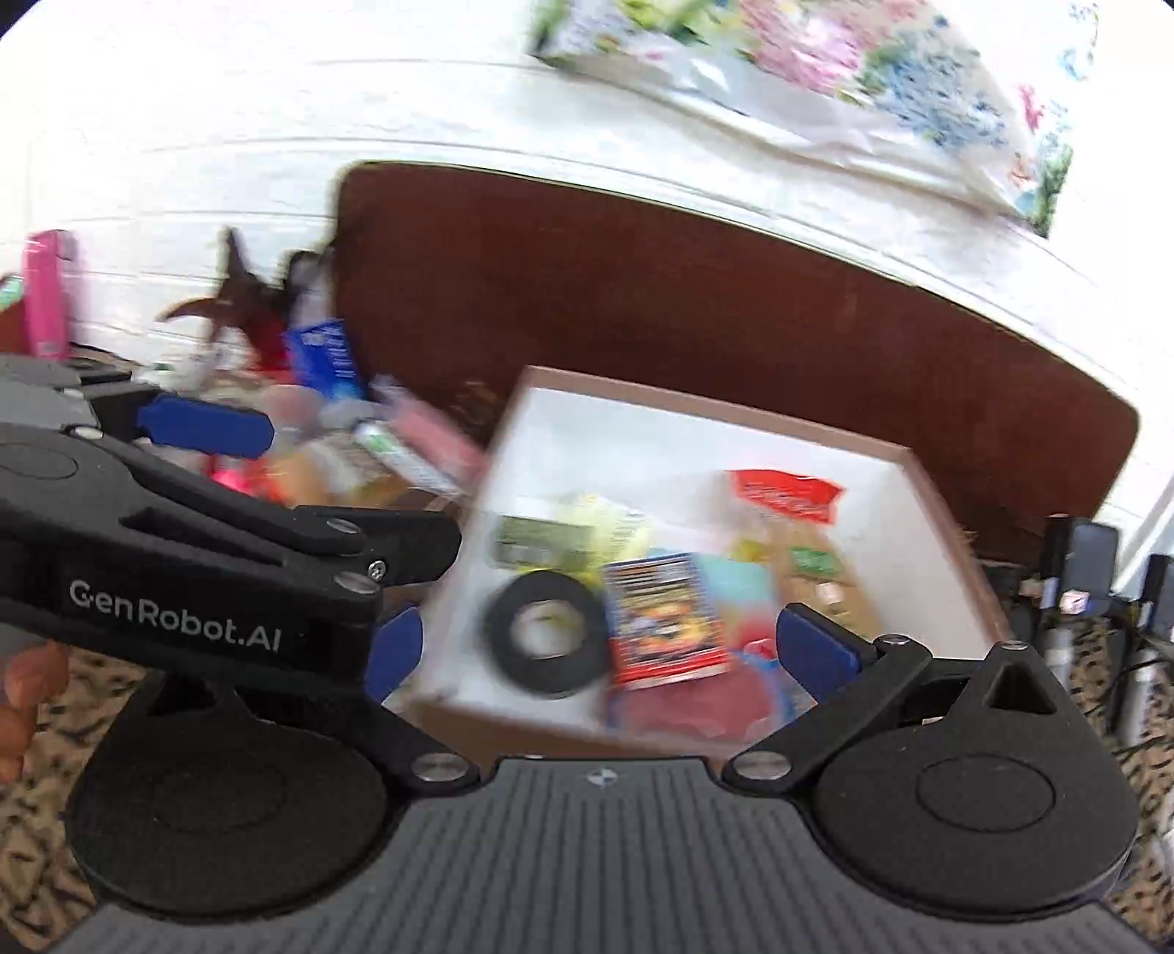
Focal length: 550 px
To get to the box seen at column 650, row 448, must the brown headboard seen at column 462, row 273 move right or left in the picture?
right
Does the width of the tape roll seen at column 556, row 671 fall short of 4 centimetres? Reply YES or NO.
NO
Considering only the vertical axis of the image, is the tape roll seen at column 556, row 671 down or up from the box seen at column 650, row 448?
down
